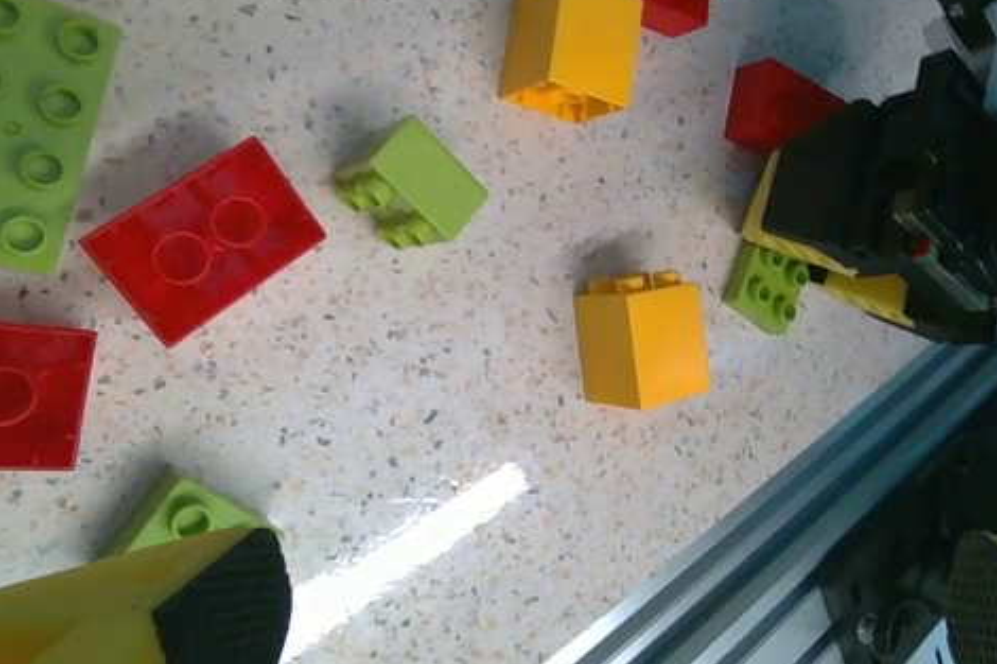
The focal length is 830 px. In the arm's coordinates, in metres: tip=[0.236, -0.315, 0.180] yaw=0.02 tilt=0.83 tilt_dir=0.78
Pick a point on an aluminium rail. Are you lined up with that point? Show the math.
Aluminium rail: pixel (777, 571)
Spot straight below the gripper: (242, 425)
Gap right in the image: about 0.217 m
Gap up in the image: about -0.077 m
Image right, in the arm's axes = (cos(yaw), sin(yaw)) = (cos(0.02), sin(0.02)) = (1.000, 0.020)
Image up, in the arm's axes = (-sin(yaw), cos(yaw)) = (-0.020, 1.000)
Move = gap right * image right + gap up * image up = 0.217 * (1.000, 0.020) + (-0.077) * (-0.020, 1.000) = (0.219, -0.073) m
Goal = tip + move = (0.236, -0.315) + (0.219, -0.073) = (0.455, -0.388) m
Length of the move = sqrt(0.219^2 + (-0.073)^2) = 0.231 m
Lined up (within 0.02 m)? 0.231 >= 0.02, so no
